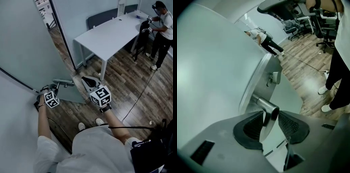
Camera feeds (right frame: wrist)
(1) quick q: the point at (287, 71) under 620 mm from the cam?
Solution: no
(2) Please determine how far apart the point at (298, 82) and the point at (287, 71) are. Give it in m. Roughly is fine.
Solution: Looks like 0.46 m.
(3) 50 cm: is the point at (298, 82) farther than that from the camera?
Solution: yes
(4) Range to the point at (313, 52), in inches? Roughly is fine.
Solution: Around 32 in.
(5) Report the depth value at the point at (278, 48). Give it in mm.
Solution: It's roughly 1506 mm from the lens.
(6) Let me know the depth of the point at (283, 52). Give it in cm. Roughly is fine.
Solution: The point at (283, 52) sits about 159 cm away.
